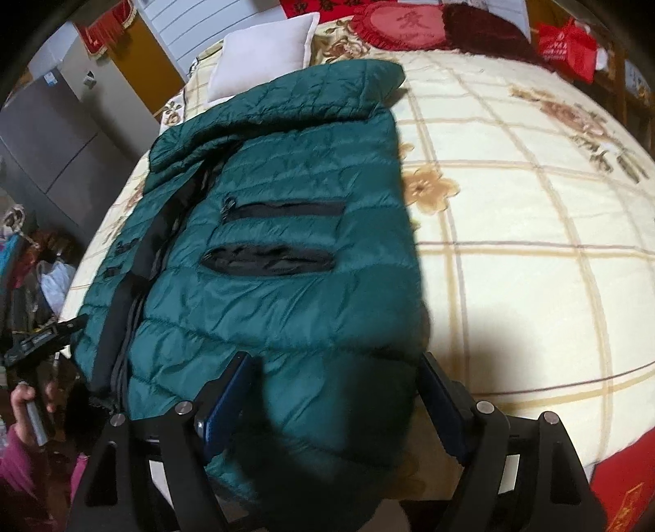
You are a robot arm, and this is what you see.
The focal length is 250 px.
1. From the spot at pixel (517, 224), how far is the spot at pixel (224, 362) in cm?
About 22.5 centimeters
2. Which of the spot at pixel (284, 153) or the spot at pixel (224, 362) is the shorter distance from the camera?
The spot at pixel (224, 362)
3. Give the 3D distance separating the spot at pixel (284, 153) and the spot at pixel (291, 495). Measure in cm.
About 28.5 centimeters
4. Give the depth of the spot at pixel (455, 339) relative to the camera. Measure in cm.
About 13.5 centimeters
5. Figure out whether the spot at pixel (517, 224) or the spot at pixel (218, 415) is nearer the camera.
The spot at pixel (218, 415)
